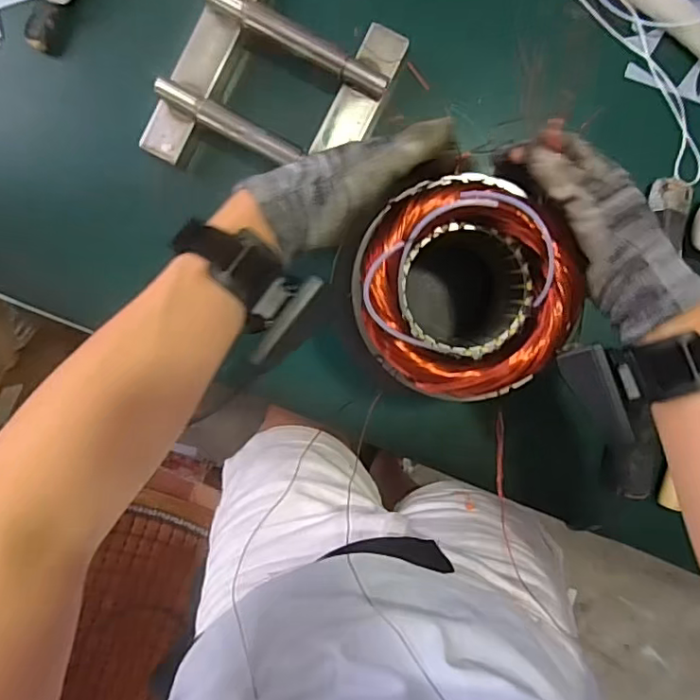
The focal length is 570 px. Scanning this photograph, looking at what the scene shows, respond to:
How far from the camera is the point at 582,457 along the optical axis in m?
0.572

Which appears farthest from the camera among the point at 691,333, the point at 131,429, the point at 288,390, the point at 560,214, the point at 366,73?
the point at 288,390

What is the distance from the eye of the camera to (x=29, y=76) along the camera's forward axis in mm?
542

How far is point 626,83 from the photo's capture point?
0.525 m

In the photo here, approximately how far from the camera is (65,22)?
52.8 centimetres

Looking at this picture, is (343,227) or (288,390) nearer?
(343,227)

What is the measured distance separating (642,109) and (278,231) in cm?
40.3

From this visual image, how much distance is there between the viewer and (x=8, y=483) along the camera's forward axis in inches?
10.09

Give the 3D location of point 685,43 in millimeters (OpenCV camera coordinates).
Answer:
(309, -282, 516)

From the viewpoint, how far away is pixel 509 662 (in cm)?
35.2

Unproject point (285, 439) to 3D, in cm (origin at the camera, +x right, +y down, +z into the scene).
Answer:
(-7.4, 10.3, 66.4)

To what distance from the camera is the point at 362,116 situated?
52.0cm

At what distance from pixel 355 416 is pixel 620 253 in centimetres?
33.1

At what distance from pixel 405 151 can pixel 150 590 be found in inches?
28.33

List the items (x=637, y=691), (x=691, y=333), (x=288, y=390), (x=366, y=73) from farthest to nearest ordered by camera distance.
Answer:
(x=637, y=691), (x=288, y=390), (x=366, y=73), (x=691, y=333)

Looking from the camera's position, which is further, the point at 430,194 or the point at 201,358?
the point at 430,194

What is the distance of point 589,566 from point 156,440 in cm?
135.8

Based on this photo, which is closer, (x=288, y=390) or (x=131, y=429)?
(x=131, y=429)

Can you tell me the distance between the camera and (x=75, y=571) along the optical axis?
0.265 meters

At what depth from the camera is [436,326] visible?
1.759 ft

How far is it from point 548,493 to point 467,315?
204 millimetres

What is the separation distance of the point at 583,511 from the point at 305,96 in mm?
497

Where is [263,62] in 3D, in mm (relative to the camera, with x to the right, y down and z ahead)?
(-81, -272, 544)
